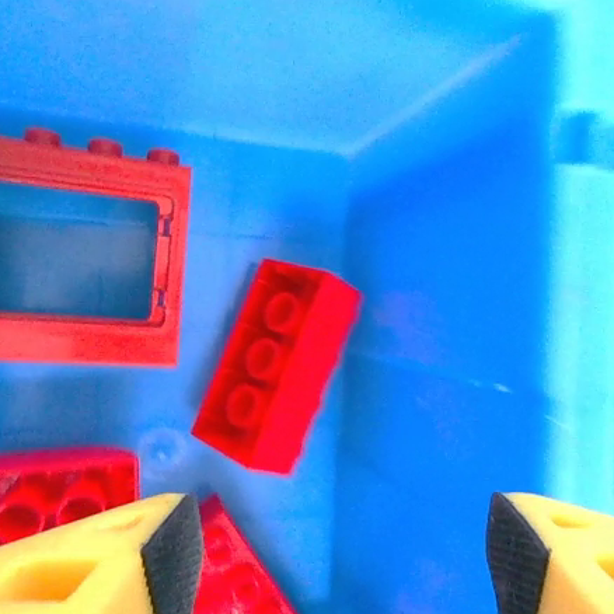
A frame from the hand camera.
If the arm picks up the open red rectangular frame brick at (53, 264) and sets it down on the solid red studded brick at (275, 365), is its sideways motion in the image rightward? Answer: yes
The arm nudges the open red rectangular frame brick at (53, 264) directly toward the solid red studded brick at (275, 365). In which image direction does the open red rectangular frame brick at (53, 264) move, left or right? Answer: right
